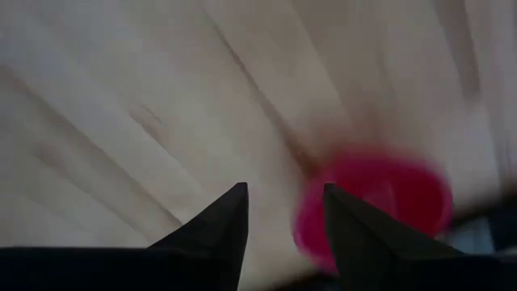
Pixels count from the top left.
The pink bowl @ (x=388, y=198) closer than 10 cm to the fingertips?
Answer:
Nope
